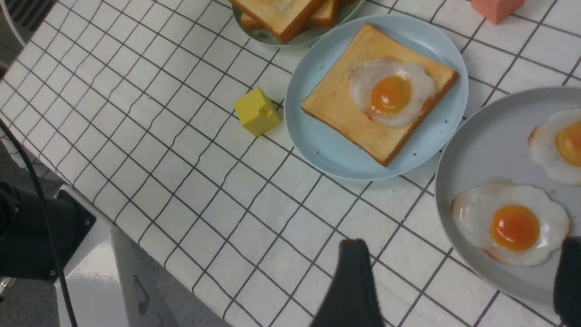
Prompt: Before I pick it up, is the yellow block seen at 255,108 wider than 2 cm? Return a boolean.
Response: True

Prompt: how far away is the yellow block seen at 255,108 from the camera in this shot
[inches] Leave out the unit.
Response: 17.7

